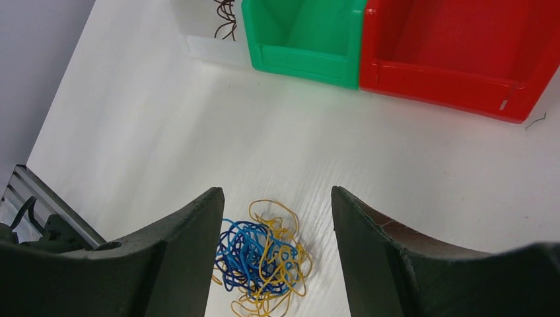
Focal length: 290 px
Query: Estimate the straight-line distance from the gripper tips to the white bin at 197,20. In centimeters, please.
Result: It's 29.7 cm.
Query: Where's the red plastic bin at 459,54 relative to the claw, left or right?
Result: Confirmed: right.
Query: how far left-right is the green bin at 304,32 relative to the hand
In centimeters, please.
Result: From here, 3.0 cm right.
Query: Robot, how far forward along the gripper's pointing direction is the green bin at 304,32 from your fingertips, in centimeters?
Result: 23.4 cm or so.
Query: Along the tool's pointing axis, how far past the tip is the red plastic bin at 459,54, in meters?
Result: Looks like 0.143 m.
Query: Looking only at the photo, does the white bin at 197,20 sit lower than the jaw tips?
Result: No.
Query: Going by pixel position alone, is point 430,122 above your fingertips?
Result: Yes.
